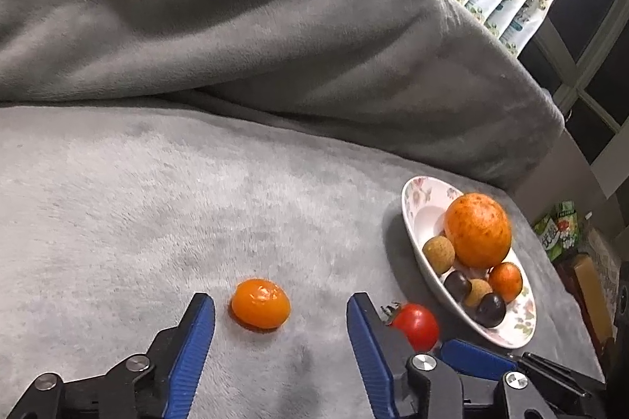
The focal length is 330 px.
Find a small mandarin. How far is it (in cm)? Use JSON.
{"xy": [260, 304], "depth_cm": 14.7}
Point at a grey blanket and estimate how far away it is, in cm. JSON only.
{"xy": [76, 208], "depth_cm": 15.0}
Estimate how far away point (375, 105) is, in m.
0.297
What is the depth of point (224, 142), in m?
0.240
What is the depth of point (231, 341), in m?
0.145
